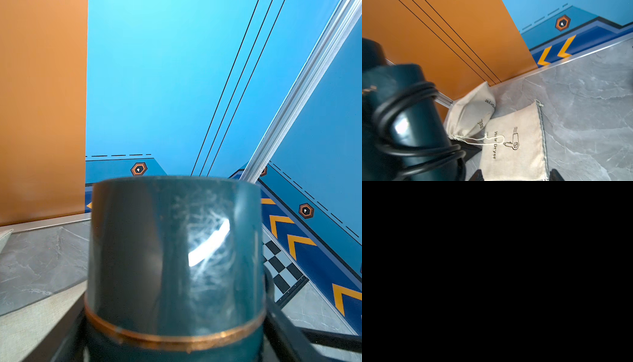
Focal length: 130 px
<question>In the wrist camera image, what side-to-side and up-down translation aligns the tool tip with the handle at 422,130?</question>
<answer>7 centimetres to the left, 3 centimetres up.</answer>
<question>How far forward, along the gripper's axis, is the flat beige bag at 515,149 from the tips of the jaws?</question>
<answer>24 centimetres.</answer>
